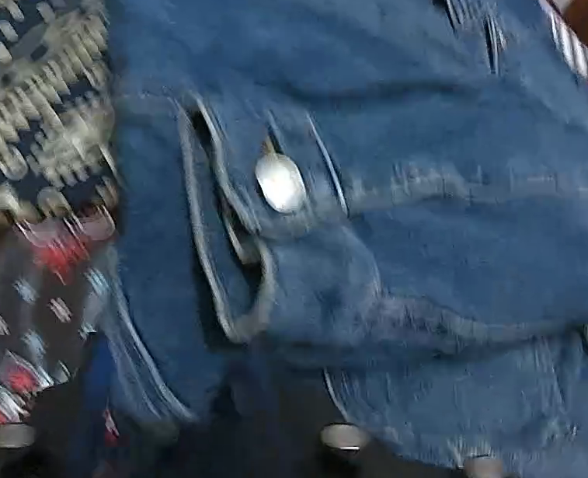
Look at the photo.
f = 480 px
Estimate how far the spot at (63, 7) lies from the spot at (181, 288) in the physical scene. Tell me briefly.
The distance of the spot at (181, 288) from the spot at (63, 7) is about 18 cm.
Estimate how far the spot at (546, 216) lies from the spot at (42, 87) in the physical scene. Tell me briefly.
The distance of the spot at (42, 87) from the spot at (546, 216) is about 27 cm.
Estimate how far the spot at (252, 91) lies from the spot at (337, 341) in the physical scene. Tell me briefly.
The distance of the spot at (337, 341) from the spot at (252, 91) is about 10 cm.
